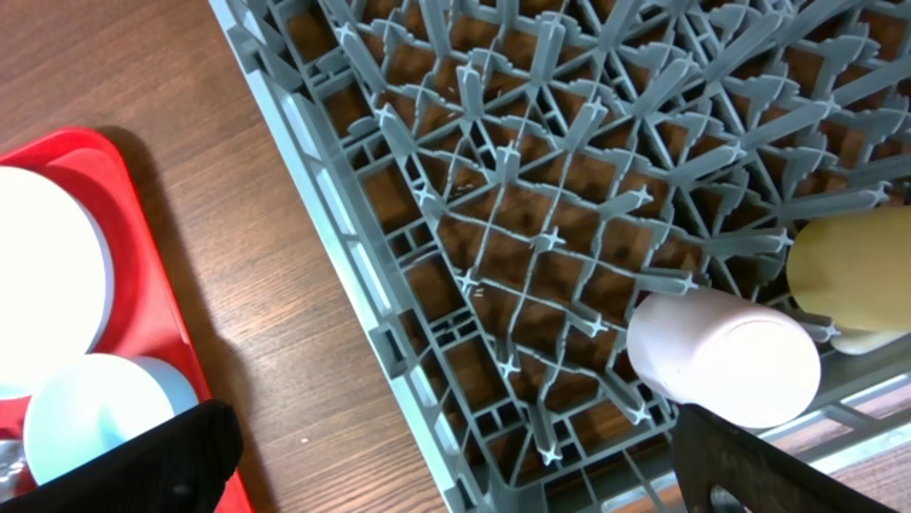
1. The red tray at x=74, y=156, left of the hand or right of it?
Left
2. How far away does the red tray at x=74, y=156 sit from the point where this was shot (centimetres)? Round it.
About 38cm
